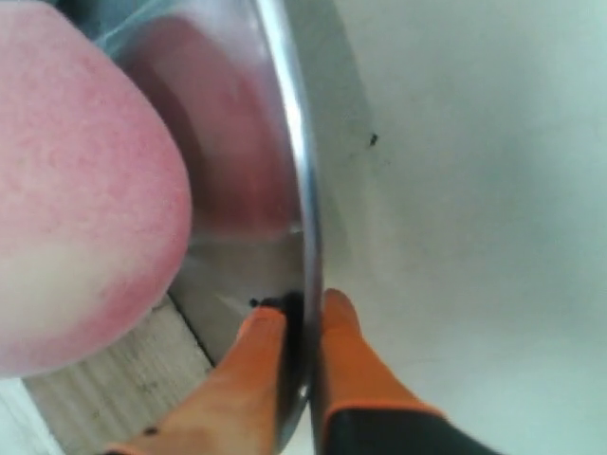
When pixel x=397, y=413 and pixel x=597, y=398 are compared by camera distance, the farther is pixel x=597, y=398.
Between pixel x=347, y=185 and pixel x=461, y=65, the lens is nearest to pixel x=461, y=65.
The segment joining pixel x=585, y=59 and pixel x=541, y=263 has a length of five centimetres.
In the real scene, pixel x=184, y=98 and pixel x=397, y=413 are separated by ten centimetres, point to point.
